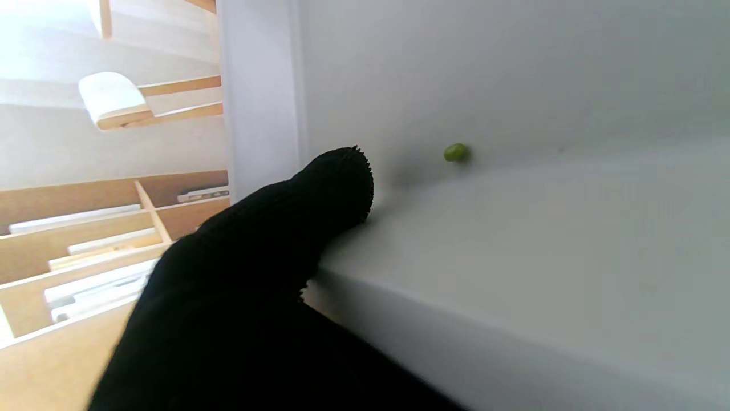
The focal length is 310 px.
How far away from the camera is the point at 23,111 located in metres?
0.232

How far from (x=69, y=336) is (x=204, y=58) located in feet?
0.972

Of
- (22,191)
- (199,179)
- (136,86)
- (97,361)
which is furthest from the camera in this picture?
(199,179)

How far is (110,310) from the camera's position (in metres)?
0.268

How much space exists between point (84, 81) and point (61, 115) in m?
0.036

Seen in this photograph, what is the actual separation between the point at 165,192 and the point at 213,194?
0.050 metres

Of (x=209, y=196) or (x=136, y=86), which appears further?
(x=209, y=196)

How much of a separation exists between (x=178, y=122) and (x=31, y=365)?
0.237m

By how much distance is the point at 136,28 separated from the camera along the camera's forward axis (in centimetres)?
29.5

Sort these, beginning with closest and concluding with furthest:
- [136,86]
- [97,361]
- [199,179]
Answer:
[97,361] < [136,86] < [199,179]

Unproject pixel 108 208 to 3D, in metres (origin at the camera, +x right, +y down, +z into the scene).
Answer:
(-0.218, -0.001, 0.271)

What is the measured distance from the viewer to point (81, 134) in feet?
0.855

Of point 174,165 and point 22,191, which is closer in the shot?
point 22,191

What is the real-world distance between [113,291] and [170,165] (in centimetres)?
12.7

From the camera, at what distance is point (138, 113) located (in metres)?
0.296

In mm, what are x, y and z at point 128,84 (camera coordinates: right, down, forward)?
(-214, -117, 289)

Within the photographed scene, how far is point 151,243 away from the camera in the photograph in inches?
11.67

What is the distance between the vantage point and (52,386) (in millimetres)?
237

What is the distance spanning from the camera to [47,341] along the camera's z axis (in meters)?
0.236

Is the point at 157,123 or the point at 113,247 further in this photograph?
the point at 157,123

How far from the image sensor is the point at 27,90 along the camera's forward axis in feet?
0.769

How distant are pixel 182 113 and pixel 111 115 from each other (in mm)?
65

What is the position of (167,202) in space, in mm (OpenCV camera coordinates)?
(-189, -7, 311)
